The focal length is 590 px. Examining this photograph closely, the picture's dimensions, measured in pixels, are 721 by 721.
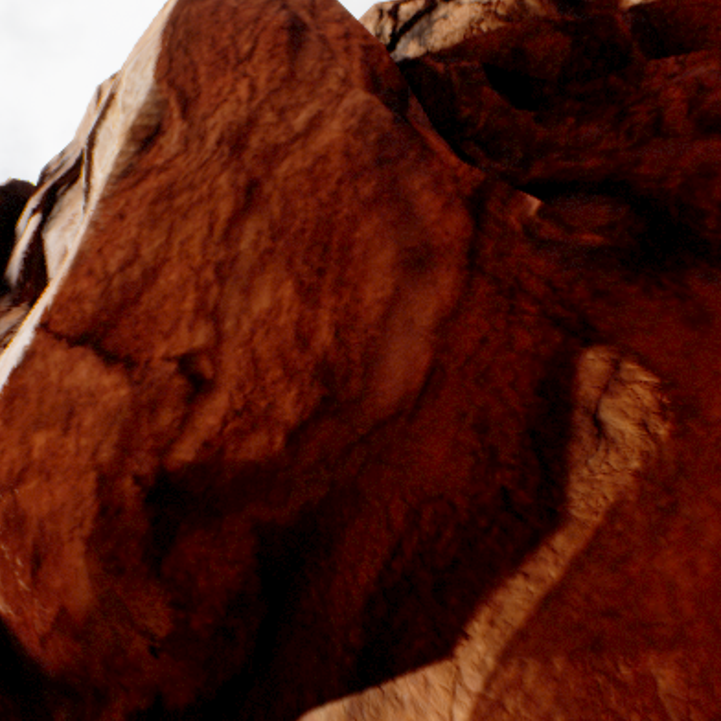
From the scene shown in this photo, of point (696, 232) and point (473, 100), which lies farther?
point (473, 100)

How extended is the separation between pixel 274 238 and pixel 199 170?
2.32ft

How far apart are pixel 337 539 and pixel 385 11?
8.71m

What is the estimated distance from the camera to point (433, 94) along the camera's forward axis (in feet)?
19.8

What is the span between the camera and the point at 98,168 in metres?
4.53

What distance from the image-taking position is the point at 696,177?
110 inches

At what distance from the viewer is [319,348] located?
2.98 meters

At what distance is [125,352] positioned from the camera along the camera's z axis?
313cm

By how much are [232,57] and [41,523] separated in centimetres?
306

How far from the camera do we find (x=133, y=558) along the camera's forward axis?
2.76 m

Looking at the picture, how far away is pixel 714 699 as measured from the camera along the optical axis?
172 cm

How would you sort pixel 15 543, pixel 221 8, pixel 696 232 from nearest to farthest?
pixel 696 232 → pixel 15 543 → pixel 221 8

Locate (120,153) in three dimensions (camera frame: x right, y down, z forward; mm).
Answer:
(-1480, -1265, 3787)

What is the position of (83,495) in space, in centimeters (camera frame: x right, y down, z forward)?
(-136, 67, 288)

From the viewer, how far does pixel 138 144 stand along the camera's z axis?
3.78 metres

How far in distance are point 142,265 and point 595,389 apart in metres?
2.44

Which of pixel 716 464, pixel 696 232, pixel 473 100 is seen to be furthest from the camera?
pixel 473 100

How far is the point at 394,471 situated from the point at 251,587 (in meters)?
0.99

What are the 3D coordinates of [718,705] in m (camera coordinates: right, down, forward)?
(1.10, 1.06, 1.71)

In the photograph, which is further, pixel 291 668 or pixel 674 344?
pixel 291 668

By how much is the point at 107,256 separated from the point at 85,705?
8.10 feet

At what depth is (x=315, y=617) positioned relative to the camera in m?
2.69

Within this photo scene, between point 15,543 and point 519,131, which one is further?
point 519,131
